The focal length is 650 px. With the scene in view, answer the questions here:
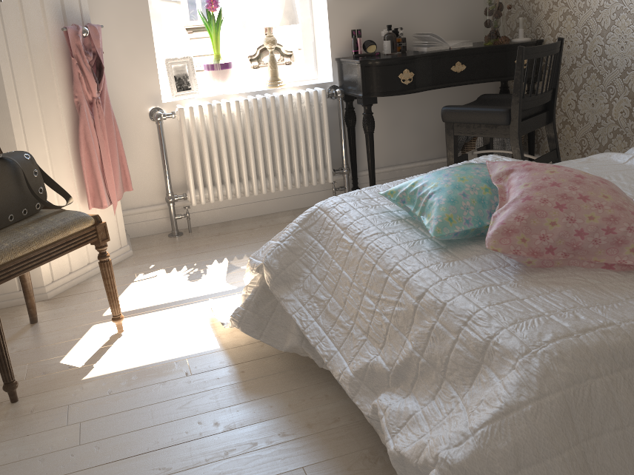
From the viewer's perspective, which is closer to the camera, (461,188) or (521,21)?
(461,188)

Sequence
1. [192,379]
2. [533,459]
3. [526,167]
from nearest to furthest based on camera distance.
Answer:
[533,459], [526,167], [192,379]

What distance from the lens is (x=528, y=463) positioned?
100 centimetres

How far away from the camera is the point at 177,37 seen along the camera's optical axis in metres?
3.50

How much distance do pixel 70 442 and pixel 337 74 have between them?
7.99 feet

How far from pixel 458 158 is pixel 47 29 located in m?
1.97

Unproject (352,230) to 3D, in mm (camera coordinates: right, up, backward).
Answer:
(99, 20, -1805)

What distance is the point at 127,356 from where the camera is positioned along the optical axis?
225 centimetres

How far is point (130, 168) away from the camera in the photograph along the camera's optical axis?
133 inches

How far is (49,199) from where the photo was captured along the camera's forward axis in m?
2.75

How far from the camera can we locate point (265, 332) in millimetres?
2053

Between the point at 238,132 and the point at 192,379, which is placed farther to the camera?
the point at 238,132

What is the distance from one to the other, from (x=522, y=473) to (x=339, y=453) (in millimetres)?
754

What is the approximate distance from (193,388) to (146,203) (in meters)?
1.66

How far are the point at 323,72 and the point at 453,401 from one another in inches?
111

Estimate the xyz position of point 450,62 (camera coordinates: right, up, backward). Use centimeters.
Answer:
(71, 92, -339)

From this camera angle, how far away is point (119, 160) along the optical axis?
3094mm

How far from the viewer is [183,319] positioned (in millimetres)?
2486

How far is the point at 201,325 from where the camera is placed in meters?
2.43

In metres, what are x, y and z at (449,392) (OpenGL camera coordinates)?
(0.25, -0.29, -1.25)

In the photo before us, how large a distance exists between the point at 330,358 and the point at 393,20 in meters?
2.50

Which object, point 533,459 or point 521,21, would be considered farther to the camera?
point 521,21

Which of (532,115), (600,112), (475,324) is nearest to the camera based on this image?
(475,324)
